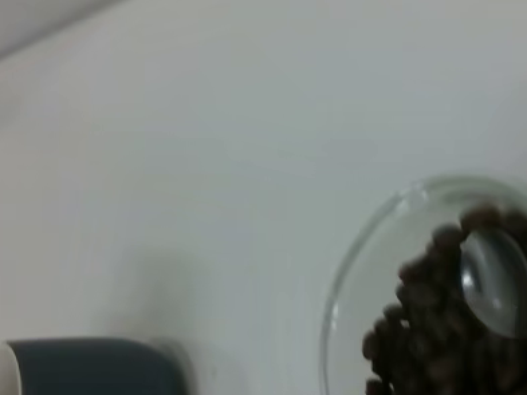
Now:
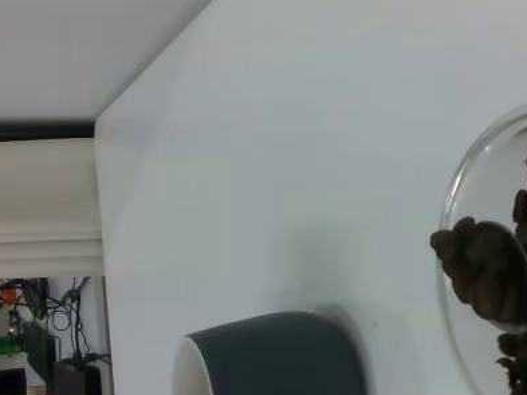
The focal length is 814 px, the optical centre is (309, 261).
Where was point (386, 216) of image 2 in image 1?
[252, 263]
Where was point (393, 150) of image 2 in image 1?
[274, 200]
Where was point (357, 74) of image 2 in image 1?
[253, 115]
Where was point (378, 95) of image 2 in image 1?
[271, 142]
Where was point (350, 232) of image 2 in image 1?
[208, 271]
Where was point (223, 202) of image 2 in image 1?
[71, 208]
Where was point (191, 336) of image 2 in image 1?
[10, 344]
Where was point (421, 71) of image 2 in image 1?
[322, 130]
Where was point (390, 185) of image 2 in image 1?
[263, 234]
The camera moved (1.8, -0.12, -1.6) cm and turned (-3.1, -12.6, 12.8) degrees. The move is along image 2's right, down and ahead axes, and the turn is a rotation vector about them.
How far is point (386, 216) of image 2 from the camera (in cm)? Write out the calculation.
Same point in image 1: (252, 263)
Lens distortion: small
With the camera's turn undone = (252, 263) rotated by (3.1, 12.6, -12.8) degrees = (428, 212)
Parallax in x = 428 − 386 = 42 px
Pixels from centre = 428 − 309 = 119 px
Depth = (focal length × move right − pixels from centre × move ahead) / parallax = (814 × 1.8 − 119 × (-1.6)) / 42 = (1465.2 − (-190.4)) / 42 = 1655.6 / 42 = 39.4 cm
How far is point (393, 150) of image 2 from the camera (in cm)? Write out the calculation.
Same point in image 1: (274, 200)
Lens distortion: small
With the camera's turn undone = (274, 200) rotated by (3.1, 12.6, -12.8) degrees = (435, 144)
Parallax in x = 435 − 393 = 42 px
Pixels from centre = 435 − 309 = 126 px
Depth = (focal length × move right − pixels from centre × move ahead) / parallax = (814 × 1.8 − 126 × (-1.6)) / 42 = (1465.2 − (-201.6)) / 42 = 1666.8 / 42 = 39.7 cm
